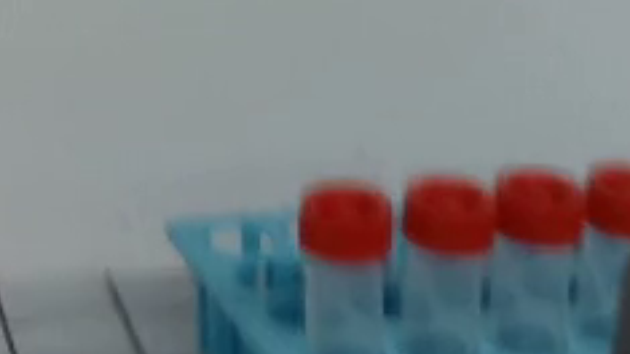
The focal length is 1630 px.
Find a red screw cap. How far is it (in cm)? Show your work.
Location: (341, 221)
Opposite edges: (298, 223), (392, 223)
Size in the image = 392 - 298 = 94 px
Real size ≈ 2.9 cm
Depth = focal length × real size / size in the image = 1630 × 2.9 / 94 = 50.3 cm
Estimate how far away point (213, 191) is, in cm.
66.9
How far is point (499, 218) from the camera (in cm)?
51.5
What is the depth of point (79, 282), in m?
0.66
